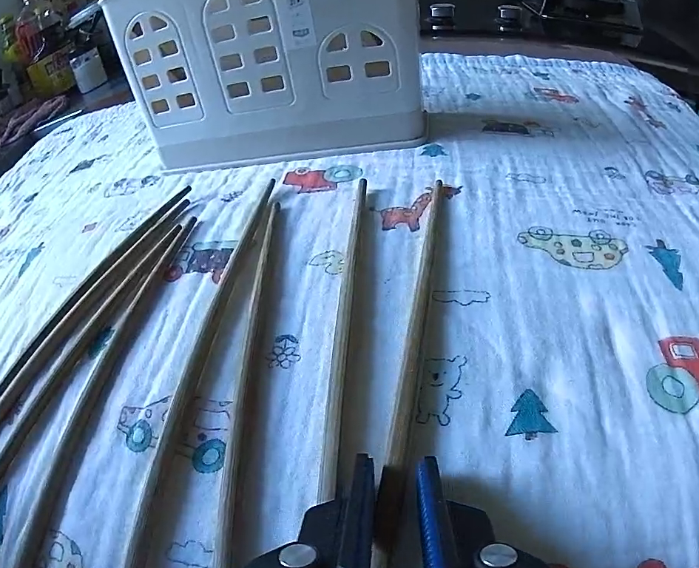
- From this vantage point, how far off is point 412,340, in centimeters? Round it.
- Around 16 centimeters
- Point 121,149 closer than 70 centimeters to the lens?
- Yes
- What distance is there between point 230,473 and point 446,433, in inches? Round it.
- Around 3 inches
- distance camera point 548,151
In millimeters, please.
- Around 257 millimeters
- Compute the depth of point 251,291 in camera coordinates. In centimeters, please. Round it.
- Around 19 centimeters
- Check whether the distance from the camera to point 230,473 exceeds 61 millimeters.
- Yes
